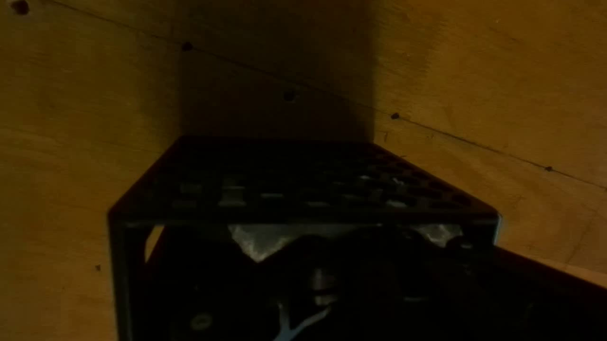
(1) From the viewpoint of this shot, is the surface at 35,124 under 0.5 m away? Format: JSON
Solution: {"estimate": true}
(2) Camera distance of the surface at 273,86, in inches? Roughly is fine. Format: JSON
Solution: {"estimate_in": 9}
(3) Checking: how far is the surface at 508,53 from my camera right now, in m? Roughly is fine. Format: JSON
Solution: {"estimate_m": 0.25}
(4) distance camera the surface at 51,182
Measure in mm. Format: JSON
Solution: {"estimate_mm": 223}
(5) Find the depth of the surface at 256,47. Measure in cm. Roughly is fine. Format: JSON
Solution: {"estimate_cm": 22}
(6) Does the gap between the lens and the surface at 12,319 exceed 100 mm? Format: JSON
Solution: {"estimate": true}
